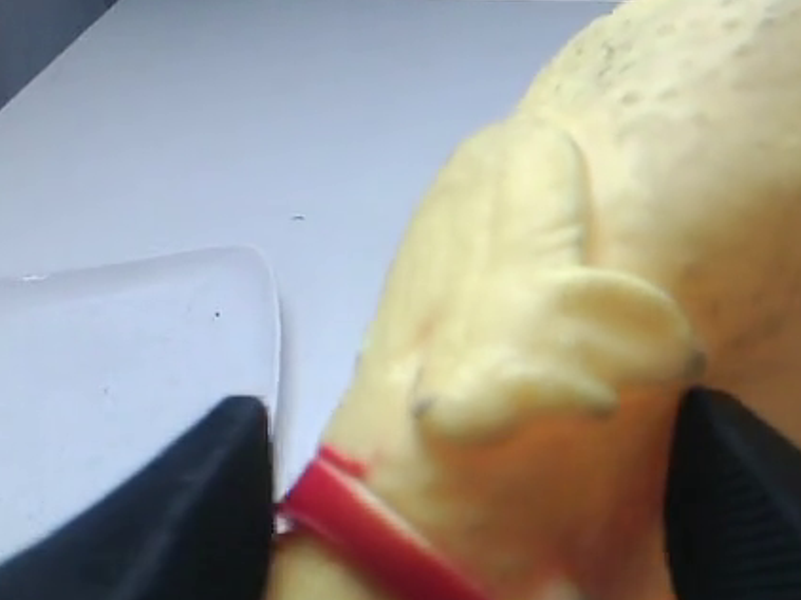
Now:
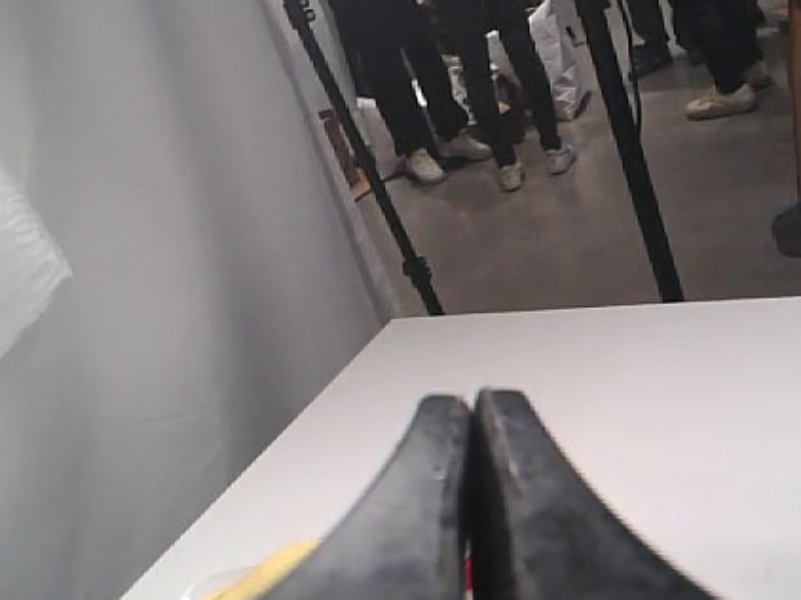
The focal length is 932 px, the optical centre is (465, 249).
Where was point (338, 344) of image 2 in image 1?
[50, 17]
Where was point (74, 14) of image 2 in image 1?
out of view
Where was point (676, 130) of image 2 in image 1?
out of view
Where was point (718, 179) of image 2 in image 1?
out of view
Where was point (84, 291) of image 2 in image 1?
out of view
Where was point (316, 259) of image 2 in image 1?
out of view
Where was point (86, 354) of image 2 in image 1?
out of view
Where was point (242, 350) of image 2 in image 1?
out of view
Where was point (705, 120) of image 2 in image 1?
out of view
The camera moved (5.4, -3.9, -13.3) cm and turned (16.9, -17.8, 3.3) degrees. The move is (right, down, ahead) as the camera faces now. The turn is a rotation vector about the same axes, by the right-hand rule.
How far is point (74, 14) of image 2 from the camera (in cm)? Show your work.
Match in image 1: out of view, so can't triangulate
Depth ≈ 91.4 cm
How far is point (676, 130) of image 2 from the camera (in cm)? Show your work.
Match in image 1: out of view, so can't triangulate
Depth ≈ 375.7 cm
